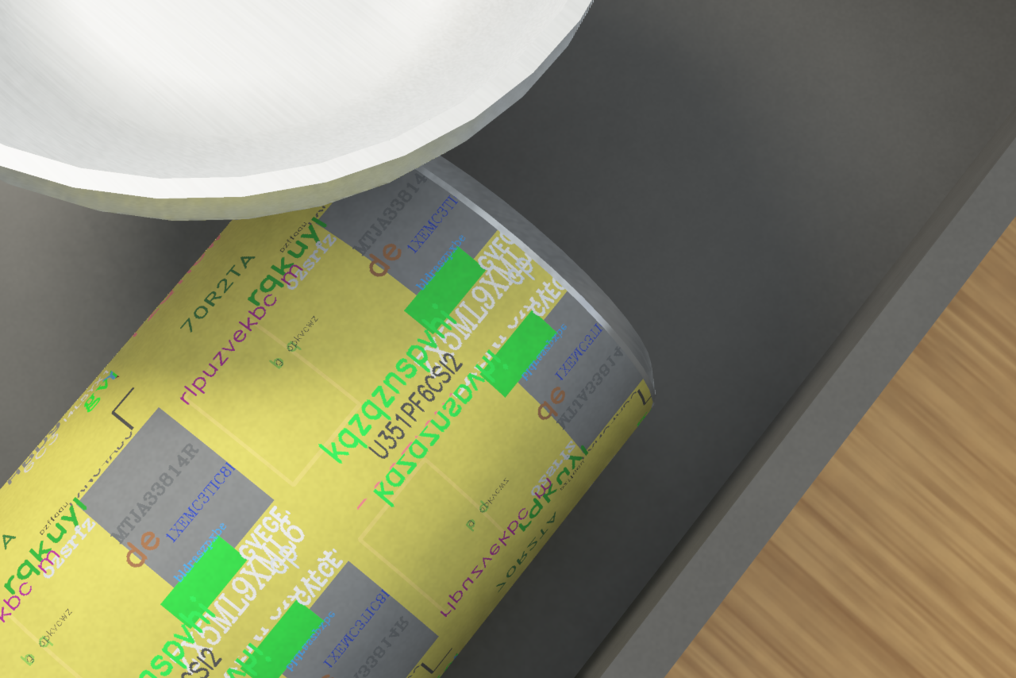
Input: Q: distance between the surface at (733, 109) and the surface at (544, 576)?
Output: 0.098 m
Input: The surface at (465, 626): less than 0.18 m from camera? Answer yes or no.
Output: no
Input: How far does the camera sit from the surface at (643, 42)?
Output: 0.347 m
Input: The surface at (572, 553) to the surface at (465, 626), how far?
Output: 0.054 m
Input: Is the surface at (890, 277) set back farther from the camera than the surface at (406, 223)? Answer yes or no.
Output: yes
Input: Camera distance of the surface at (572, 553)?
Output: 0.327 m
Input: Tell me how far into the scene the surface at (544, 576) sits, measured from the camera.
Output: 0.326 m
